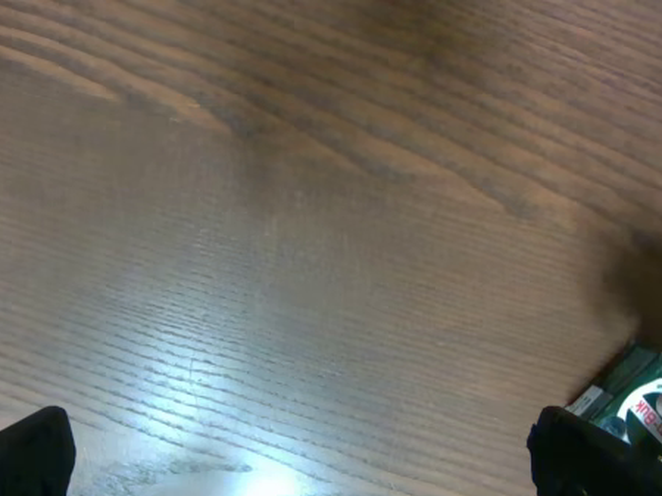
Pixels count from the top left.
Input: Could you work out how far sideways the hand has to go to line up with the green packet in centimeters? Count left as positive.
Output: -17.7
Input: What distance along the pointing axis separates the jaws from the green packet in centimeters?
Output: 13.2
